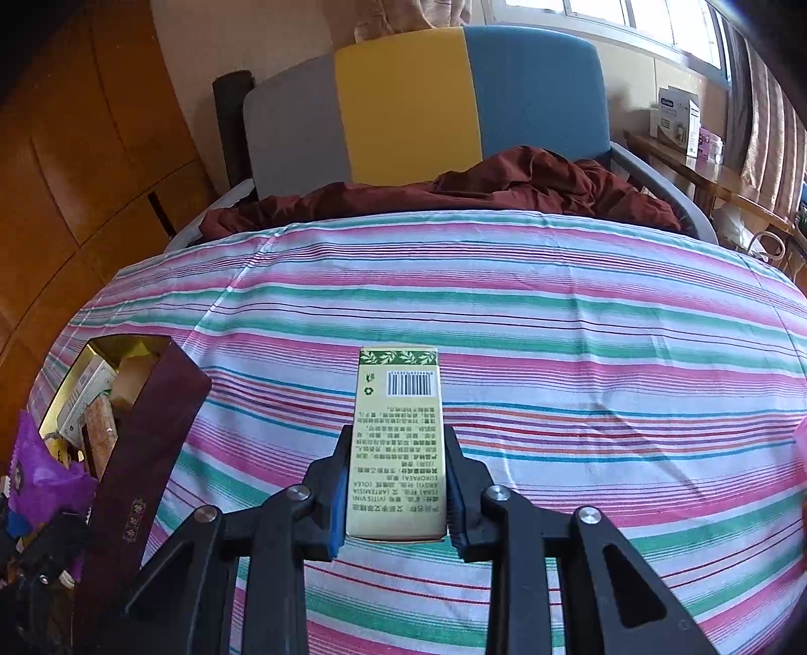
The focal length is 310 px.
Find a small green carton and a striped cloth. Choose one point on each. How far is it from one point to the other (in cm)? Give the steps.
Small green carton: pixel (399, 444), depth ~ 9.6 cm
Striped cloth: pixel (555, 323), depth ~ 20.7 cm
Difference in the image plane ~ 12.7 cm
Depth difference = 20.7 - 9.6 = 11.1 cm
Total distance = sqrt(difference in the image plane**2 + depth difference**2) = sqrt(12.7**2 + 11.1**2) = 16.9 cm
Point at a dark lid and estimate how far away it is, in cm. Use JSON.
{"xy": [147, 454], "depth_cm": 15.2}
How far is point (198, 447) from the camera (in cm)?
18.3
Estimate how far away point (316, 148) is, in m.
0.771
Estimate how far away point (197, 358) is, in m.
0.256
